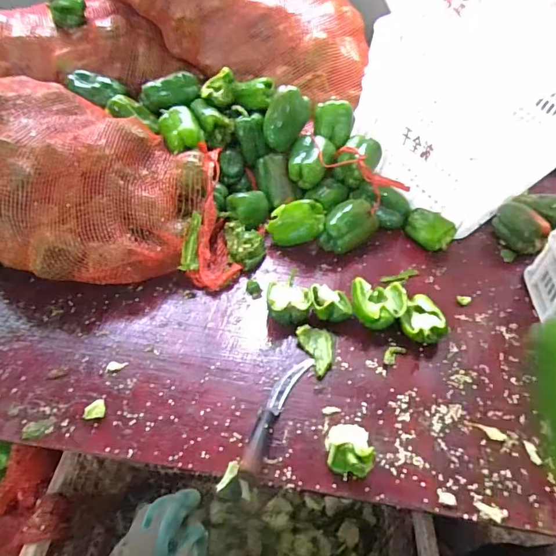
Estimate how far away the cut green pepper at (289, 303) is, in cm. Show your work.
Opposite edges: (266, 302), (311, 302)
Real size across the view ≈ 7.5 cm
Apparent size = 311 − 266 = 45 px
Focal length ≈ 430 px
Depth = focal length × real size / apparent size = 430 × 7.5 / 45 = 71.7 cm
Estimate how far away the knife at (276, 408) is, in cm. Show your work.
Opposite edges: (301, 362), (245, 473)
Real size across the view ≈ 17.2 cm
Apparent size = √((301 − 245)² + (473 − 362)²) = 124 px
Depth = focal length × real size / apparent size = 430 × 17.2 / 124 = 59.6 cm
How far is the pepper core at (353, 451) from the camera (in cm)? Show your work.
Opposite edges: (345, 424), (345, 478)
Real size across the view ≈ 7.0 cm
Apparent size = 478 − 424 = 54 px
Depth = focal length × real size / apparent size = 430 × 7.0 / 54 = 55.7 cm
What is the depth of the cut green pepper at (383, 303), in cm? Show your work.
Opposite edges: (351, 302), (407, 302)
Real size across the view ≈ 9.4 cm
Apparent size = 407 − 351 = 56 px
Depth = focal length × real size / apparent size = 430 × 9.4 / 56 = 72.2 cm
